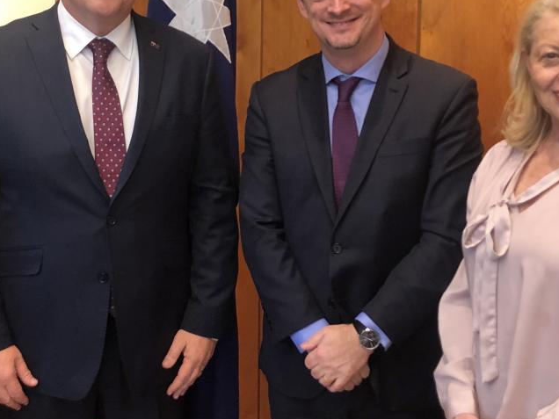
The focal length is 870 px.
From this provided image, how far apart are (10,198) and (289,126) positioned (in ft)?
2.03

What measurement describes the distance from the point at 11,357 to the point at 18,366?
26mm

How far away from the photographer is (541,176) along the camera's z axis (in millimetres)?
1641

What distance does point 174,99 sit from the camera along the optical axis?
1847 millimetres

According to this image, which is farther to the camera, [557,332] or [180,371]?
[180,371]

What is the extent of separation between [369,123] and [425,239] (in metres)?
0.27

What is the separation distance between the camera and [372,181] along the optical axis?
1.85 m

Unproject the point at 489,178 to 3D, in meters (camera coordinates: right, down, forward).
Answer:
(0.39, -0.06, 1.71)

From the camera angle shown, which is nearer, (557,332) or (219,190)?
(557,332)

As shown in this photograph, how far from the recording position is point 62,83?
1.74m

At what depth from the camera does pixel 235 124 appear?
2.40 m

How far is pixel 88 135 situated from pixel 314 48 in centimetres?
115

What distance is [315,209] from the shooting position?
187 centimetres

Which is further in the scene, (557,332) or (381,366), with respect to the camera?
(381,366)

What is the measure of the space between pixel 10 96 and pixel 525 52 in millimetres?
997

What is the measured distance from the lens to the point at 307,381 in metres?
1.92

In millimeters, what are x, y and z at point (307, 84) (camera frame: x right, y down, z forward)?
(60, -277, 1950)

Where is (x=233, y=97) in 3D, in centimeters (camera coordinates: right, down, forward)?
(-13, -31, 243)

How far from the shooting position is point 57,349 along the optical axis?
5.77ft

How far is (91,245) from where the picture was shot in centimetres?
174

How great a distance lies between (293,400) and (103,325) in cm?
47
